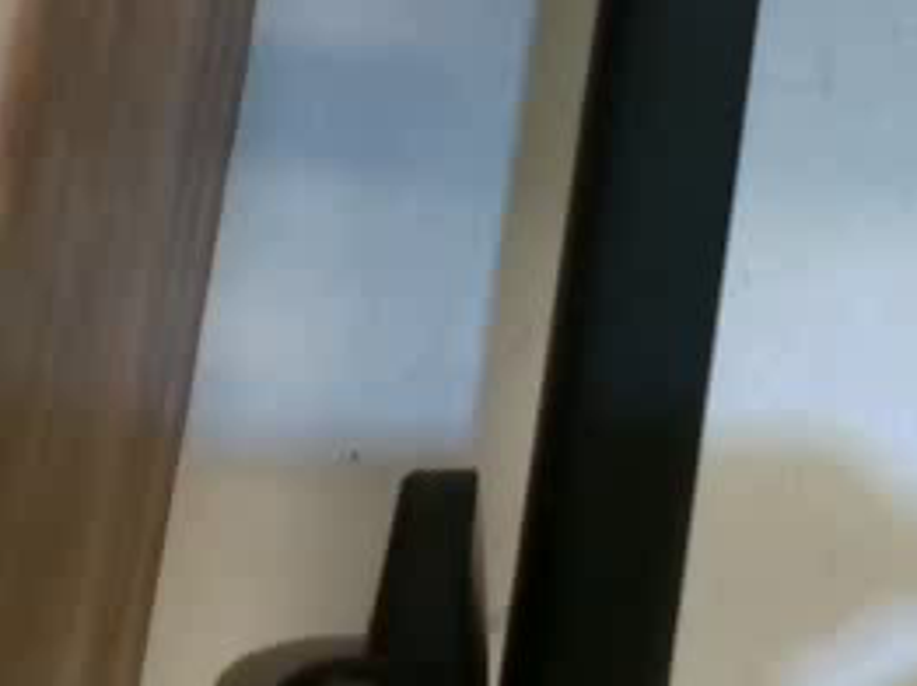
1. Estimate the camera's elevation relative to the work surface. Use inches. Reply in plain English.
The camera is at 10.3 in.
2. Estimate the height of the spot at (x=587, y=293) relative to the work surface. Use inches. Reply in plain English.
Its height is 2.7 in.
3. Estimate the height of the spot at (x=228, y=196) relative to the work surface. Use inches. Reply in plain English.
Its height is 0.0 in.
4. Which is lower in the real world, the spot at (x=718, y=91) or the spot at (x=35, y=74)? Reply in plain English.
It's the spot at (x=718, y=91).
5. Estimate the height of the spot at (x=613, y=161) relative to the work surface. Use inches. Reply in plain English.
Its height is 2.7 in.
